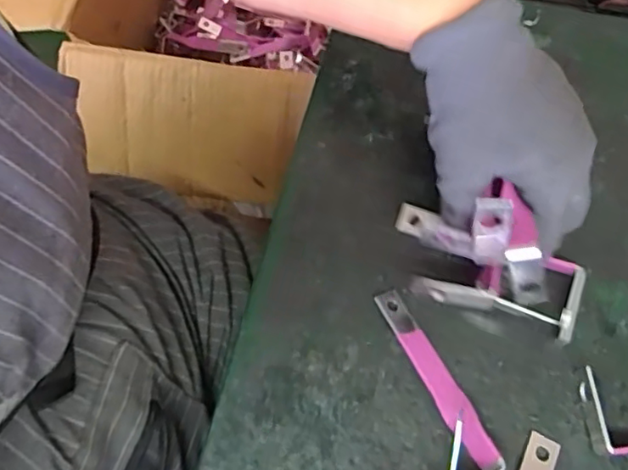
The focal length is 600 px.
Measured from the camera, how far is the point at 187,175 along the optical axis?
62.1 cm

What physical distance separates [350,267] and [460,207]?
0.256ft

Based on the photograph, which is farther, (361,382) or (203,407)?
(203,407)

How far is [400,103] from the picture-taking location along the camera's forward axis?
371 mm

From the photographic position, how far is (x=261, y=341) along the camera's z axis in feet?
1.077

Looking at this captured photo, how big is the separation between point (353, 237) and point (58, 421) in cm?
18.2

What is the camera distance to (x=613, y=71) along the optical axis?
369mm

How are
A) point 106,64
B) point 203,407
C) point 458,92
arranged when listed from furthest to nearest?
point 106,64
point 203,407
point 458,92

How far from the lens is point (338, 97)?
0.372 meters

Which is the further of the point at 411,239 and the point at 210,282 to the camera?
the point at 210,282

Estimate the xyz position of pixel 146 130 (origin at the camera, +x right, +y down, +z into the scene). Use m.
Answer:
(-0.166, -0.107, 0.608)

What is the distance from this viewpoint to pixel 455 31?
0.262 metres

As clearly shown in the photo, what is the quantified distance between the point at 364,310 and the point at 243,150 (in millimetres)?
307

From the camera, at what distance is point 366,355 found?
1.053 ft

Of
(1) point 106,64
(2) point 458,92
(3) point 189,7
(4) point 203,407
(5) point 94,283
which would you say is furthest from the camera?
(3) point 189,7

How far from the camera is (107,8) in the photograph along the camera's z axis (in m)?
0.663

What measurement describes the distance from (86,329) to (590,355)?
0.276m

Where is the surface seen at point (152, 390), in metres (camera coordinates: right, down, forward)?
(-0.094, 0.090, 0.374)

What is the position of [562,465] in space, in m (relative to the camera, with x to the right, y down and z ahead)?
(0.123, 0.113, 0.296)

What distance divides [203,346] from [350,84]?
214 millimetres

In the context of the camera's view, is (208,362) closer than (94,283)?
No

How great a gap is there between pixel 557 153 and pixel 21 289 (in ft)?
0.778

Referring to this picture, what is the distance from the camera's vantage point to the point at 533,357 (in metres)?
0.314
